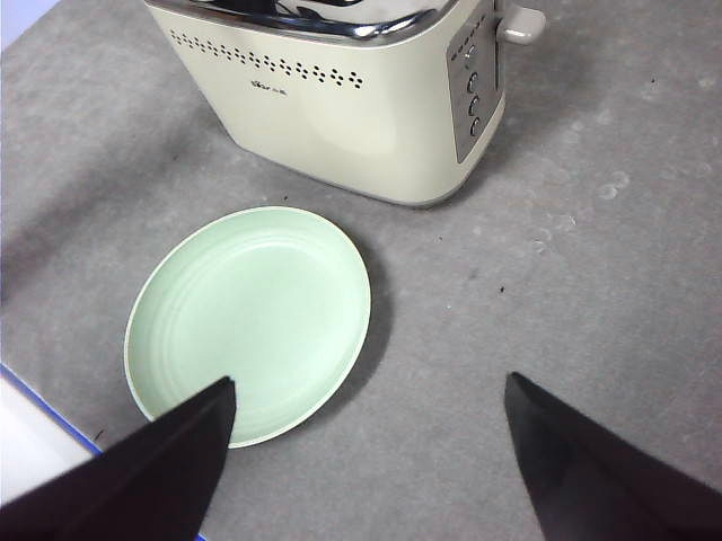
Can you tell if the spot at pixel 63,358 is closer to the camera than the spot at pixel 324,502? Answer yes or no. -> No.
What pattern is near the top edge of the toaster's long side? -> There is a row of small dark holes grouped in clusters.
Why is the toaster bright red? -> The toaster isn't red; it is cream-coloured.
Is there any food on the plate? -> No, the plate is empty.
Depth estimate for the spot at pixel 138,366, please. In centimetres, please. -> 39.6
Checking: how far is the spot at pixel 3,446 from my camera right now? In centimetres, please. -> 41.1
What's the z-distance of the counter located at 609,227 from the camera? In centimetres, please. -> 39.0
